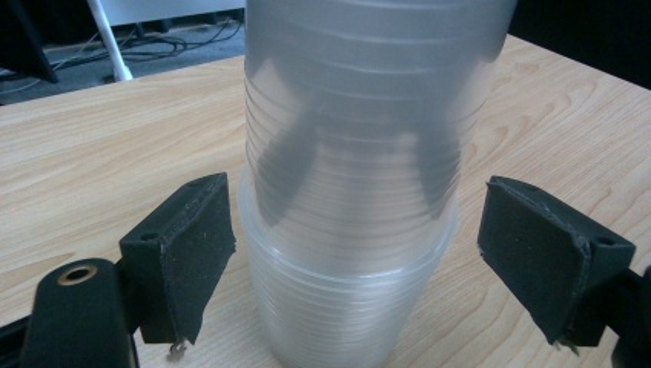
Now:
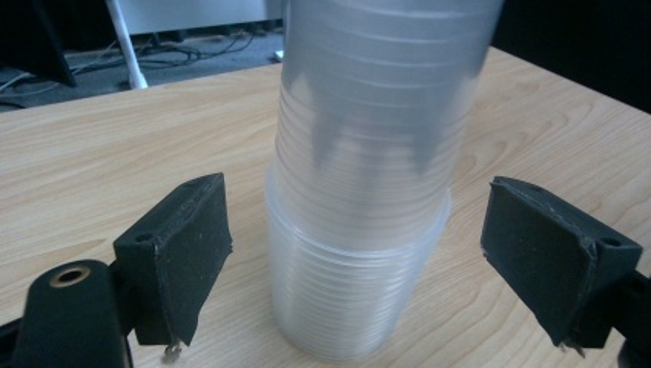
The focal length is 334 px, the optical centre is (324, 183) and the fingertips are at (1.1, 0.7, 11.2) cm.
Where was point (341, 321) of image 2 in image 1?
[335, 345]
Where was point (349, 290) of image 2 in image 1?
[341, 316]
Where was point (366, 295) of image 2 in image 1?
[361, 319]
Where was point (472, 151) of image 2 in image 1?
[472, 138]
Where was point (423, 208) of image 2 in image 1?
[427, 221]
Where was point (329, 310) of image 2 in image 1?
[320, 335]
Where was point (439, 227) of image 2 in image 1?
[448, 239]
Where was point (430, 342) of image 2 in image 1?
[435, 354]
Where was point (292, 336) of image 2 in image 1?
[283, 357]
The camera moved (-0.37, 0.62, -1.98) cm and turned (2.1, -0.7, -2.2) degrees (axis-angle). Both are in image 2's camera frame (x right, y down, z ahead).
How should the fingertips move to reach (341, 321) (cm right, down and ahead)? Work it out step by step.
Match in image 1: (335, 345)
Lens distortion: small
With the camera's turn undone = (335, 345) rotated by (-2.1, 0.7, 2.2) degrees = (333, 361)
Parallax in y = 361 − 321 = 40 px
Pixels from centre = 361 − 183 = 178 px
Depth = (focal length × move down − pixels from centre × move ahead) / parallax = (334 × 0.62 − 178 × (-1.98)) / 40 = (207.08 − (-352.44)) / 40 = 559.52 / 40 = 14.0 cm
Right of the camera = (x − centre x) × depth / focal length = (341 − 324) × 14.0 / 334 = 0.7 cm
Down from the camera = (y − centre y) × depth / focal length = (321 − 183) × 14.0 / 334 = 5.8 cm
Offset = (right, down, depth) − fingertips = (0.7, 5.8, 14.0) − (1.1, 0.7, 11.2) = (-0.4, 5.1, 2.8) cm
Would closing now pinch that exact spot? no
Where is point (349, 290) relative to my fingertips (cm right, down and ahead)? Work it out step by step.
Match in image 1: (341, 316)
Lens distortion: small
With the camera's turn undone = (341, 316) rotated by (-2.1, 0.7, 2.2) degrees = (340, 331)
Parallax in y = 331 − 290 = 41 px
Pixels from centre = 331 − 183 = 148 px
Depth = (focal length × move down − pixels from centre × move ahead) / parallax = (334 × 0.62 − 148 × (-1.98)) / 41 = (207.08 − (-293.04)) / 41 = 500.12 / 41 = 12.2 cm
Right of the camera = (x − centre x) × depth / focal length = (349 − 324) × 12.2 / 334 = 0.9 cm
Down from the camera = (y − centre y) × depth / focal length = (290 − 183) × 12.2 / 334 = 3.9 cm
Offset = (right, down, depth) − fingertips = (0.9, 3.9, 12.2) − (1.1, 0.7, 11.2) = (-0.2, 3.2, 1.0) cm
Would closing now pinch that exact spot? no
